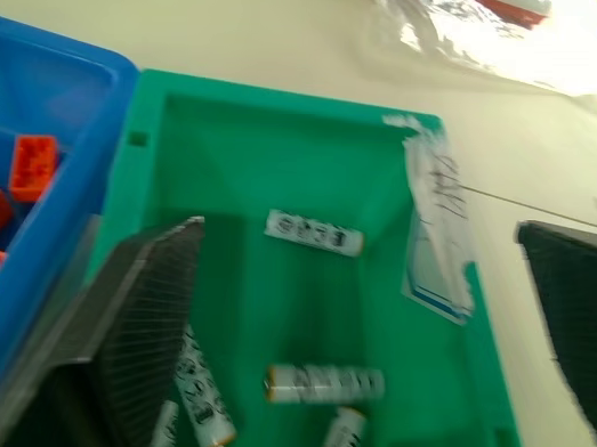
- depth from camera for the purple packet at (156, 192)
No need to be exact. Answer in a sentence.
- I can't answer that: there isn't a purple packet in the photo.
- How do point (13, 318) and point (349, 368) compare, which is closer to the camera? Answer in a sentence.
- It's point (13, 318).
- Please compare point (585, 309) and the batteries at (315, 234) and say which is nearer to the camera. Tell me briefly.
- Looks like point (585, 309).
- Give me the difference in range between point (478, 22) and point (572, 283), the first being farther. No need to be exact. Tell me briefly.
- 11 inches farther.
